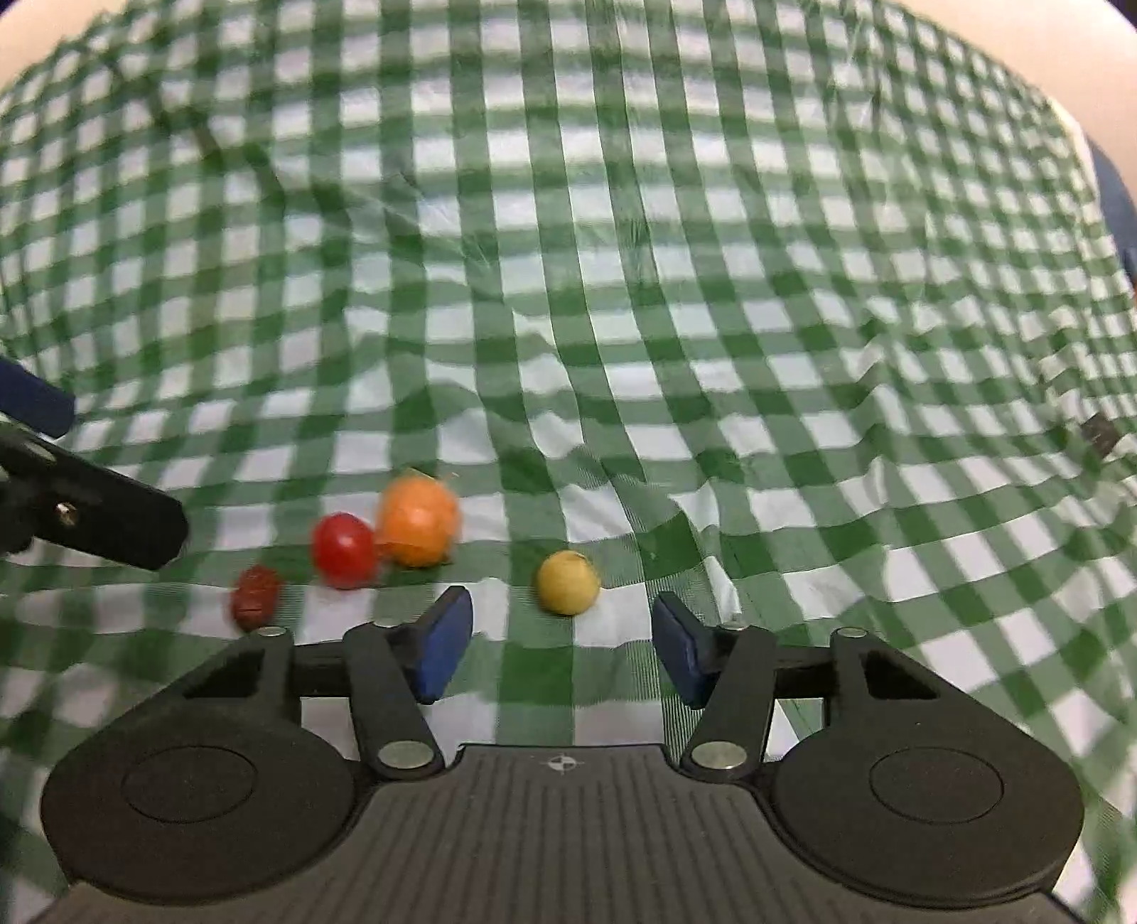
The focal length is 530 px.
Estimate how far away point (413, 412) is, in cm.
30.5
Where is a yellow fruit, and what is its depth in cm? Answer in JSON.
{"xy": [568, 582], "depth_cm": 20.3}
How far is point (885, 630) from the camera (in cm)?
19.0
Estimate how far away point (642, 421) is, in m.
0.307
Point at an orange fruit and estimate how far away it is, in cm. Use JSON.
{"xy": [420, 520], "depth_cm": 21.3}
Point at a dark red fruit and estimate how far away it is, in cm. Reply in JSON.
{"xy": [256, 597], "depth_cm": 19.1}
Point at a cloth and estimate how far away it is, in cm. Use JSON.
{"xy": [639, 283], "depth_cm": 39.2}
